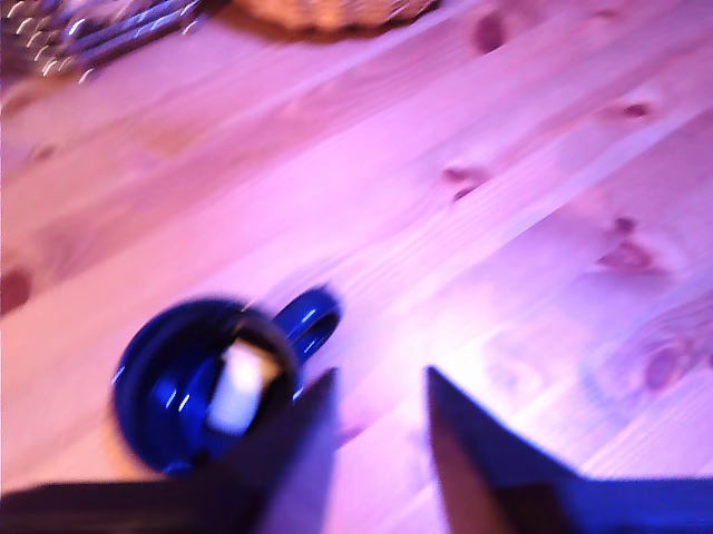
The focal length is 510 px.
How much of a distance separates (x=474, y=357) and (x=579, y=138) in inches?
7.79

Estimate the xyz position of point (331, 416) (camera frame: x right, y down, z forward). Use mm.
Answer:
(-6, 35, 119)

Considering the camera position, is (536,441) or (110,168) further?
(110,168)

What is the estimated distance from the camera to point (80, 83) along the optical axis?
0.381 metres

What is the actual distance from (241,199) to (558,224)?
0.229 metres

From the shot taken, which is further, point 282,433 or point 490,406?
point 490,406

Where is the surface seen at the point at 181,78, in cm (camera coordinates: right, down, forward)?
(-13.3, -14.5, 38.9)

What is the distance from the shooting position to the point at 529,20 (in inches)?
17.04

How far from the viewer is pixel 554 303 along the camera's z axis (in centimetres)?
34.7

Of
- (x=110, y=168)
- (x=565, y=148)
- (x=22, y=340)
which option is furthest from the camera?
(x=565, y=148)

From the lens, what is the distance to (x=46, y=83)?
37.9 cm

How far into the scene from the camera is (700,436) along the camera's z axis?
1.057 feet

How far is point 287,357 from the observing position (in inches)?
9.03

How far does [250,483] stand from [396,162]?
0.322 meters

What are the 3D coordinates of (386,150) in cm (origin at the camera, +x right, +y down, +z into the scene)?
(2.3, -8.8, 38.0)

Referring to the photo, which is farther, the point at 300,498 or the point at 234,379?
the point at 234,379

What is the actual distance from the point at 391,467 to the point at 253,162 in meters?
0.228

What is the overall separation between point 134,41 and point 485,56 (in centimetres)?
27.6

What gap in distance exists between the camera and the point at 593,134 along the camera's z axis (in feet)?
1.304

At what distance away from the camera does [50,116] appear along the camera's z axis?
370 mm

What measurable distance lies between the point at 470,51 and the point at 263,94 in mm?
173

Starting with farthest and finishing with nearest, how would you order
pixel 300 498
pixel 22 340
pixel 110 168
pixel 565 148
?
pixel 565 148, pixel 110 168, pixel 22 340, pixel 300 498

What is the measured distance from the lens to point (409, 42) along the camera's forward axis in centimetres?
41.6
